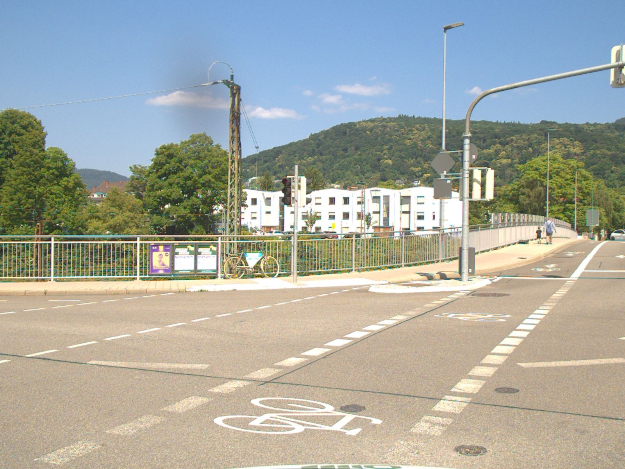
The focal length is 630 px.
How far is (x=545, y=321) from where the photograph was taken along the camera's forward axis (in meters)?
10.4

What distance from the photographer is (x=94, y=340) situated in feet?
29.3

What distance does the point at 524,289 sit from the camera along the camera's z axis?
16.3 metres

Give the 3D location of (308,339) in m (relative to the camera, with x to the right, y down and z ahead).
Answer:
(-0.06, 1.42, 8.92)

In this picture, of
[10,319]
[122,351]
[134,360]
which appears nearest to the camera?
[134,360]

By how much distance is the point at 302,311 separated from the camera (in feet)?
39.8

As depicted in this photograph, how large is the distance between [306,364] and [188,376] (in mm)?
1373

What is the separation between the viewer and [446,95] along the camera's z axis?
84.6 ft

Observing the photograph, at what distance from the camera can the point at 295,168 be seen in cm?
1897

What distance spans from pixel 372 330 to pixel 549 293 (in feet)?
23.7

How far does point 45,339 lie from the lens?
8966 mm

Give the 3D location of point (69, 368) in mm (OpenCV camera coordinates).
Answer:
(-2766, 1450, 7207)

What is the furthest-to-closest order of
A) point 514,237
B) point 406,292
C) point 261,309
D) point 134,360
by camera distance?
1. point 514,237
2. point 406,292
3. point 261,309
4. point 134,360

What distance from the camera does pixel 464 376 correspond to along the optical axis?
6.67 meters

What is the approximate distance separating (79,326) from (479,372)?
6.57 meters

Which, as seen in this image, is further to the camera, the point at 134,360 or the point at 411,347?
the point at 411,347

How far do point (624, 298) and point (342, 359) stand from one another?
905 centimetres

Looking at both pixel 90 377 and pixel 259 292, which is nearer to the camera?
pixel 90 377

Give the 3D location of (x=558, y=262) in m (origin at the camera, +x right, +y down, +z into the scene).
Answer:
(9.98, 1.10, 25.50)

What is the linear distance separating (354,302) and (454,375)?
698cm

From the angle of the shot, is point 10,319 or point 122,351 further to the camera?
point 10,319

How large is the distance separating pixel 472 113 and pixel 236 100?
44.9 ft

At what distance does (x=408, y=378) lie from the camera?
253 inches
